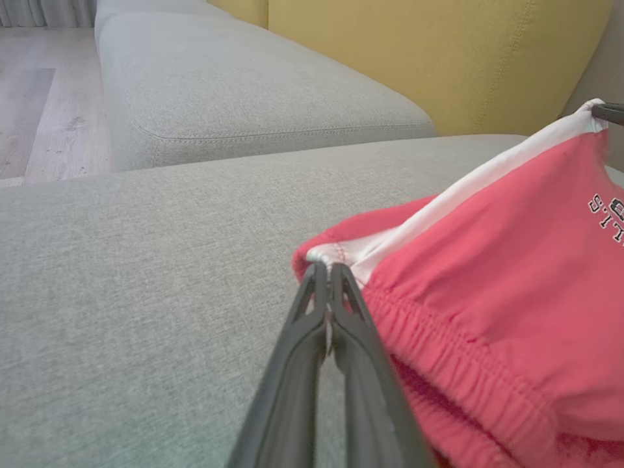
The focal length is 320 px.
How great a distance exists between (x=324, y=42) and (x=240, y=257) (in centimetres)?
104.1

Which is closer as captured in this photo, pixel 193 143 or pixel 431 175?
pixel 431 175

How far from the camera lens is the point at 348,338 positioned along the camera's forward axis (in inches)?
2.92

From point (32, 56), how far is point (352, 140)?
2.271 m

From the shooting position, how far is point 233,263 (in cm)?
16.9

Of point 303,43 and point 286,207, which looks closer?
point 286,207

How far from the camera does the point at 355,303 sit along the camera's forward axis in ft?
0.281

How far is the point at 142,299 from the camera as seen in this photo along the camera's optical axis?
0.477ft

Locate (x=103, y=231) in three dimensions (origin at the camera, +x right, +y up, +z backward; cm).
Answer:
(-11.7, 0.2, -18.3)

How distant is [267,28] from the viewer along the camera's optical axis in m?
1.379

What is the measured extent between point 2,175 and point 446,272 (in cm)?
119.1

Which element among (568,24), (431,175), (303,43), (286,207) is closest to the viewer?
(286,207)

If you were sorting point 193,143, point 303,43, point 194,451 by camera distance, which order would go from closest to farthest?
point 194,451 < point 193,143 < point 303,43

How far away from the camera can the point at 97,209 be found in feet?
0.666

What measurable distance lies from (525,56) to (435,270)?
25.27 inches

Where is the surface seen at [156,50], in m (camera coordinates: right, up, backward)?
(-0.314, 0.371, -0.660)

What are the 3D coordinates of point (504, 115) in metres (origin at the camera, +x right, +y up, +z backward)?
(0.386, 0.238, -0.620)

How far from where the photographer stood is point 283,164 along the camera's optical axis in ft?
0.938

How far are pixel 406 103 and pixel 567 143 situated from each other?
454 mm

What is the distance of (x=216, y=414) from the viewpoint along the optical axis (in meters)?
0.110

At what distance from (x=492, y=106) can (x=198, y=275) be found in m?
0.663

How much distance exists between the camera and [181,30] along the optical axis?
0.841 m
